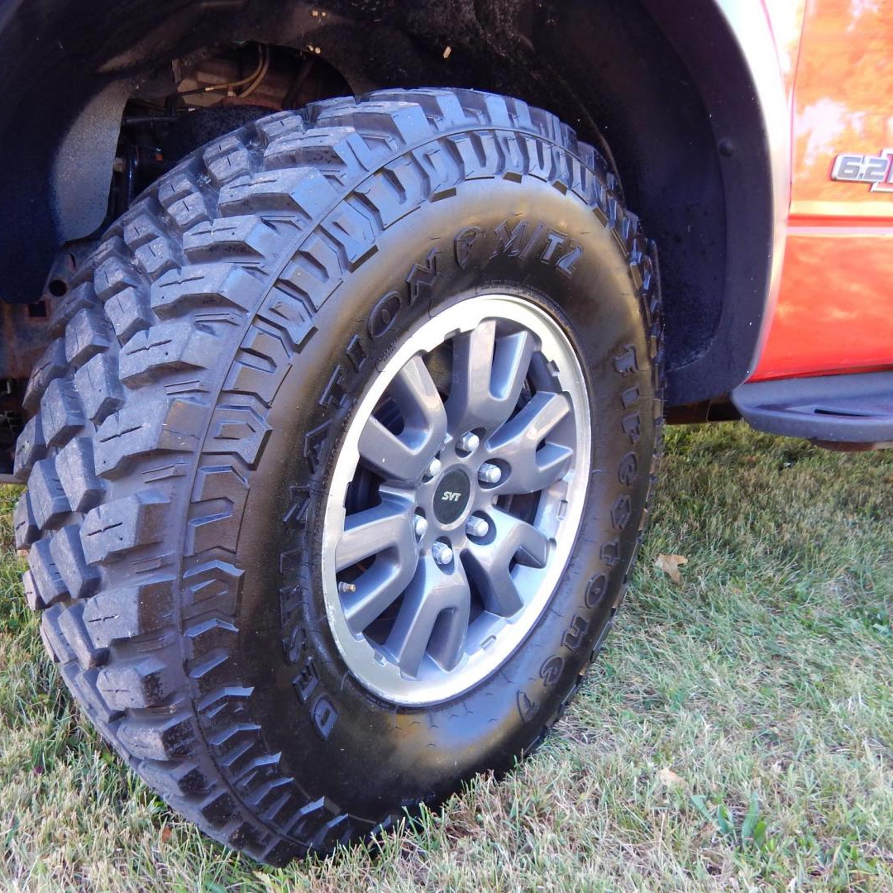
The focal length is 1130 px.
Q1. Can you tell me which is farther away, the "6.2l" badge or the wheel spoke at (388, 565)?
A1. I think the "6.2l" badge.

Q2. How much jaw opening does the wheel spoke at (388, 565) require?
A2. 0.10 metres wide.

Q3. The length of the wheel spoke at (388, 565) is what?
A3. I'd say 0.17 metres.

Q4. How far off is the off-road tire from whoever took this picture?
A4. Looks like 1.14 metres.

